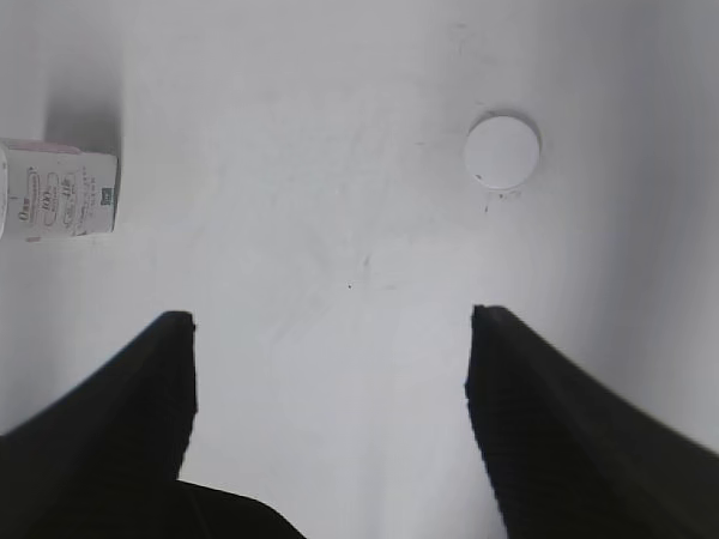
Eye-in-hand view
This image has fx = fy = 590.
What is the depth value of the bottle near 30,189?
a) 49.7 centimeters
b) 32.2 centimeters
b)
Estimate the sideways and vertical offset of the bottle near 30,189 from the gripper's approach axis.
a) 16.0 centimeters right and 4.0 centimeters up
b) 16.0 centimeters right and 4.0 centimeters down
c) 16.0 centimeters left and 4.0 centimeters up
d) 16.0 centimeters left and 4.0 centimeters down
d)
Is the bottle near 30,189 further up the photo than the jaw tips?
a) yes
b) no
a)
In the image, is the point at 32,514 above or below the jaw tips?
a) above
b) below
b)
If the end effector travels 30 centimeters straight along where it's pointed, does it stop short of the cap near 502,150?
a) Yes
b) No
b)
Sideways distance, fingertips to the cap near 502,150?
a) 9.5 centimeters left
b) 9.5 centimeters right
b)
